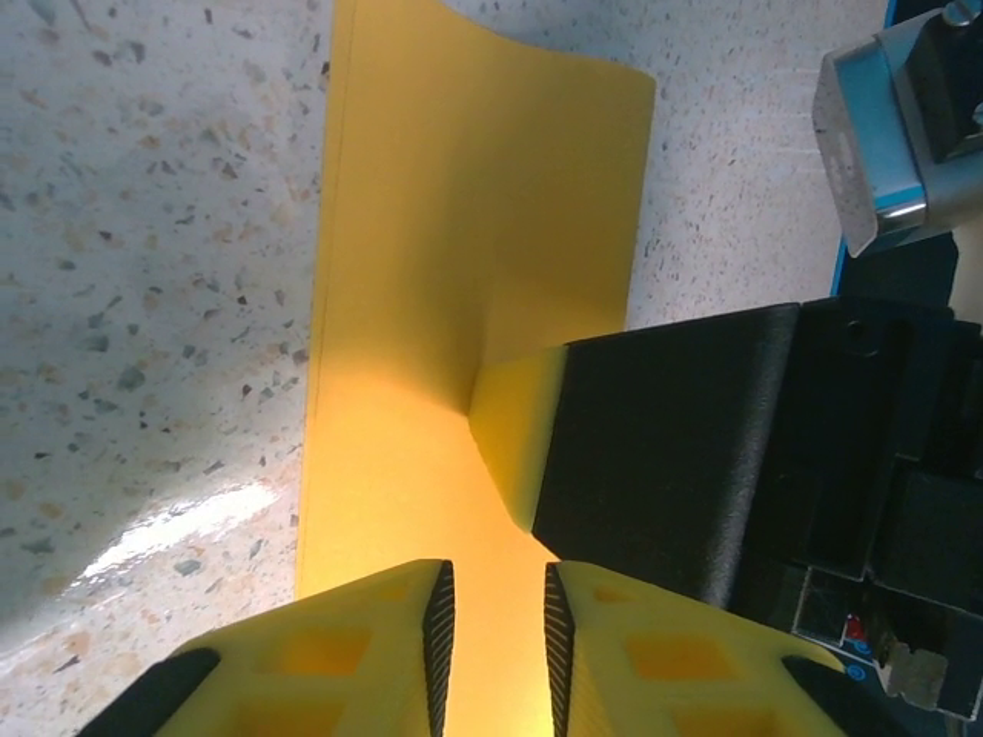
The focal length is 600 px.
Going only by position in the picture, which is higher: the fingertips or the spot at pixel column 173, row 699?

The fingertips are higher in the picture.

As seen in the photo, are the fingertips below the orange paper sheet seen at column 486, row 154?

Yes.

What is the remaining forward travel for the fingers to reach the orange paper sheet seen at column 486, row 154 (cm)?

I'd say 7.8 cm.

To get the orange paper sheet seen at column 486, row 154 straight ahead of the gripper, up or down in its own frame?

It's up in the gripper's frame.

